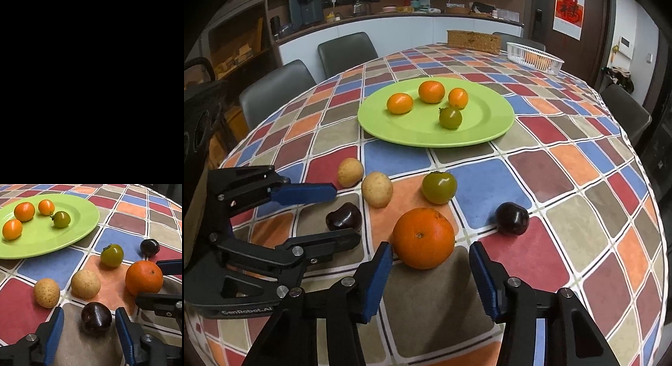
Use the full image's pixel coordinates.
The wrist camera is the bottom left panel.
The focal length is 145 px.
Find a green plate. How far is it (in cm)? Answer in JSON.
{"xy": [34, 248], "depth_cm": 16.8}
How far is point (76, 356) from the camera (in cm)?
10.7
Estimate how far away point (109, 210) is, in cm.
28.8
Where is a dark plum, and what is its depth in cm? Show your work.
Pixel: (96, 319)
Endpoints: (80, 315), (111, 323)
Apparent span = sqrt((111 - 80)**2 + (323 - 315)**2) = 32 px
True span ~ 2.6 cm
Distance = focal length * true span / apparent span = 145 * 2.6 / 32 = 11.8 cm
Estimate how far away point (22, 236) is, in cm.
20.5
